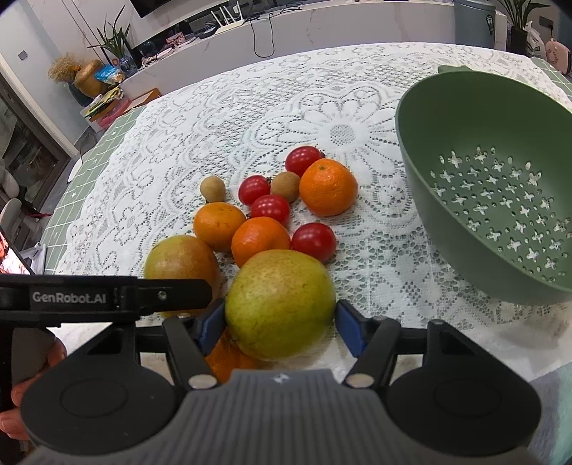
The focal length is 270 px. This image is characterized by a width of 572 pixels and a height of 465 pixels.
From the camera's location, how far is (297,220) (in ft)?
0.740

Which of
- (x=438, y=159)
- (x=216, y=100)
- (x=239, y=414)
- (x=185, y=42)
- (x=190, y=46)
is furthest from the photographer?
(x=185, y=42)

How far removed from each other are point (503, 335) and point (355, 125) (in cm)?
24.9

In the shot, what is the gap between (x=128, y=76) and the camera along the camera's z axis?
157.3cm

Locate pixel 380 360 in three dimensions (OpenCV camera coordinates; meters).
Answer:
(0.027, 0.033, 0.066)

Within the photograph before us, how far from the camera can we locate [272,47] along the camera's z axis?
4.378 ft

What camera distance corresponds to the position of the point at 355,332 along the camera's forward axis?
10.1 centimetres

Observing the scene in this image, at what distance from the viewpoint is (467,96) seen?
0.163 metres

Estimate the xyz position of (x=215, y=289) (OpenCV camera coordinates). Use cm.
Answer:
(-4.8, 3.5, 18.7)

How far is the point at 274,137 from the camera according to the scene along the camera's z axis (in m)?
0.297

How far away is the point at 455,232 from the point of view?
4.06 inches

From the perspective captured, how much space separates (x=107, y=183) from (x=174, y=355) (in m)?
0.443

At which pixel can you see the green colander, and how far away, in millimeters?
[482, 178], 189 millimeters

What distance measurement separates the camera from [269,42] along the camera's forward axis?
1.303 metres

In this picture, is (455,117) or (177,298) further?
(455,117)

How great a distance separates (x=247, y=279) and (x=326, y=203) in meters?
0.097

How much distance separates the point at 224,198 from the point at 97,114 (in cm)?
218.9

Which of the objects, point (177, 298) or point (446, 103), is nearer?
point (177, 298)
